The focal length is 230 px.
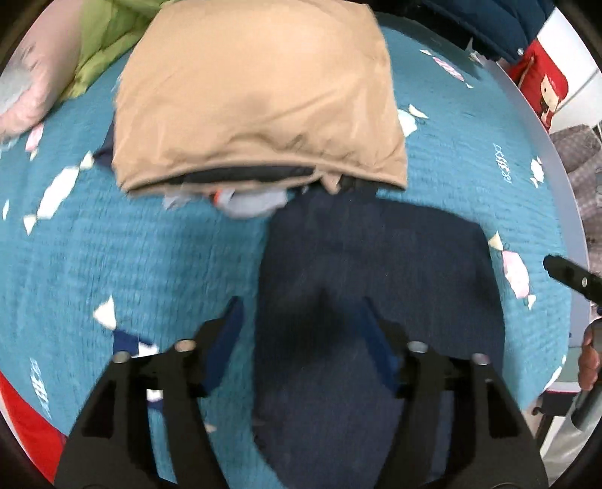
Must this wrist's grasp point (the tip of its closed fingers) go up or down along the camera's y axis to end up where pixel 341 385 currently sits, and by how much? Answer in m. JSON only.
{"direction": "down", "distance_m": 0.074}

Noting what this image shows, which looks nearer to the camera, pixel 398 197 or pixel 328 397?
pixel 328 397

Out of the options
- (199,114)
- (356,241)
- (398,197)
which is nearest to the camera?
(199,114)

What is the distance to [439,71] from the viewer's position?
37.8 centimetres

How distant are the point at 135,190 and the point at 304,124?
0.176 meters

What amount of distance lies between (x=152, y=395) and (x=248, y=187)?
22.4 cm

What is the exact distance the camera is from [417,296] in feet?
0.581

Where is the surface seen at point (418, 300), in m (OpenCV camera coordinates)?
(0.100, 0.050, 0.176)

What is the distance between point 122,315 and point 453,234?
1.148ft

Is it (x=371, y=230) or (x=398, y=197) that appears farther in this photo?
(x=398, y=197)

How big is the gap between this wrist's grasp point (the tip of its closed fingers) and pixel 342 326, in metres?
0.055

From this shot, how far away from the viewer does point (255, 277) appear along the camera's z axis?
0.203m

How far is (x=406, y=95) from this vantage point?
0.315 meters

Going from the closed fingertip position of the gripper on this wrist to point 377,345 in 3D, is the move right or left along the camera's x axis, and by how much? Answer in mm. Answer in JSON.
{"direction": "right", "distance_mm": 32}

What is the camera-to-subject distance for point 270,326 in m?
0.166

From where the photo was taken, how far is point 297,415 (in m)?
0.140

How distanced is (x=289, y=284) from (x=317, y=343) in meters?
0.050

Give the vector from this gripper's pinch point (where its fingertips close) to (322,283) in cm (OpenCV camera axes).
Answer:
(1.6, -0.3, 4.6)

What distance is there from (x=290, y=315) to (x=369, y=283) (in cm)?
6.7

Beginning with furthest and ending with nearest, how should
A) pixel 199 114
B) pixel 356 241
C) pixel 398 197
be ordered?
1. pixel 398 197
2. pixel 356 241
3. pixel 199 114

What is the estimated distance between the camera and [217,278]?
19.7cm

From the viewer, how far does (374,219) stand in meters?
0.200

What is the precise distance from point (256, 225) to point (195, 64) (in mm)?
158

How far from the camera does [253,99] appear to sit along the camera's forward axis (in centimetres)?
13.7

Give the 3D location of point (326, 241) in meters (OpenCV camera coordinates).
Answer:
(0.020, 0.000, 0.188)

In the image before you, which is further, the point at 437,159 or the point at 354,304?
the point at 437,159

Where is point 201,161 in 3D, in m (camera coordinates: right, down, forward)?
(-0.074, -0.060, 0.152)
